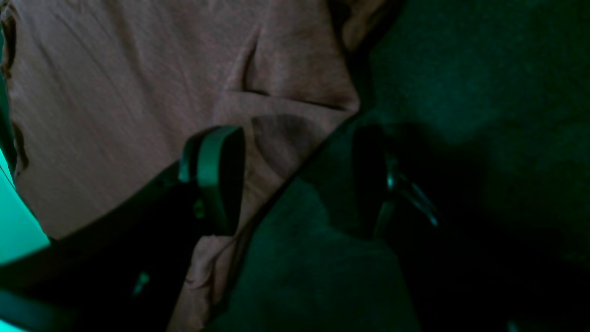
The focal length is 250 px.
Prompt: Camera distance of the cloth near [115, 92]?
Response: About 0.197m

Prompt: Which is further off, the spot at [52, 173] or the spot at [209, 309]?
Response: The spot at [52, 173]

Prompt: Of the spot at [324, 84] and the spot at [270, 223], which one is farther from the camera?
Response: The spot at [270, 223]

